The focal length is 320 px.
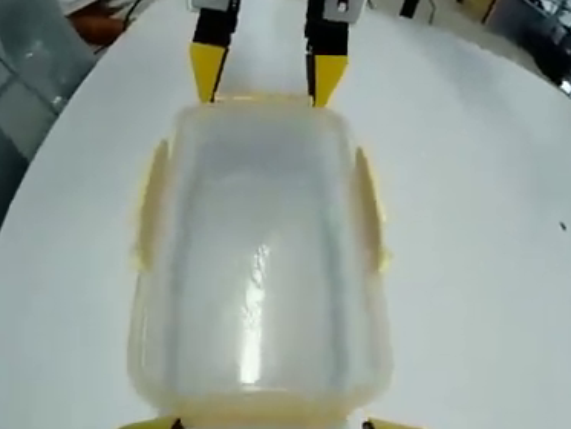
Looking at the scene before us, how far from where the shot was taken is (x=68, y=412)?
14.2 cm

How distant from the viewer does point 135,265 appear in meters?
0.203

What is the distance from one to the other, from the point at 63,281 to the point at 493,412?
335mm

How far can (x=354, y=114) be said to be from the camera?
320 mm

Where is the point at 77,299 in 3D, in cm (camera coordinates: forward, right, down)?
(18.5, -14.4, 5.3)

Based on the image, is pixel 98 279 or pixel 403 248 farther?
pixel 403 248

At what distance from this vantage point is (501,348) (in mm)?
201

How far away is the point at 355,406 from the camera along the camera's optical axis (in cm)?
16.8

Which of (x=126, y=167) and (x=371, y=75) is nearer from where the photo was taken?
(x=126, y=167)

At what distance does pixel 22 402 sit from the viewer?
5.42 inches

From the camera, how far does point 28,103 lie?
0.298 metres

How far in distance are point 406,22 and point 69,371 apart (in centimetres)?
73.6

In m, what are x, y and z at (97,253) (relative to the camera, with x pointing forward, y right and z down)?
(0.206, -0.136, 0.023)

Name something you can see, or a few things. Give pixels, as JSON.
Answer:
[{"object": "container", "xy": [257, 268]}]

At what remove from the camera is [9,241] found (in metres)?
0.202

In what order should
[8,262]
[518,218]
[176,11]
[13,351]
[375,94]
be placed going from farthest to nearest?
1. [176,11]
2. [375,94]
3. [518,218]
4. [8,262]
5. [13,351]

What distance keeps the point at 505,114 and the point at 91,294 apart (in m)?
0.564

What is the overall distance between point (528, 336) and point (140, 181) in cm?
35.4
